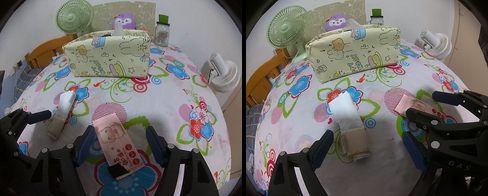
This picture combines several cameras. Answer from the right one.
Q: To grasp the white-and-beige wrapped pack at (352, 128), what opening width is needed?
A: 3.1 cm.
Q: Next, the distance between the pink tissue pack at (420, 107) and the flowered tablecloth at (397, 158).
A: 8.3 cm.
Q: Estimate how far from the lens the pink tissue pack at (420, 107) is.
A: 12.8 cm.
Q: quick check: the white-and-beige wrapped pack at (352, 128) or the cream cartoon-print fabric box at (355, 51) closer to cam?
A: The white-and-beige wrapped pack.
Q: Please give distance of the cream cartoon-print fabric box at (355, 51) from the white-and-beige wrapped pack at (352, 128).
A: 13.7 cm.
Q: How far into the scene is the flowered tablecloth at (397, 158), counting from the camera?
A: 9.8 cm.
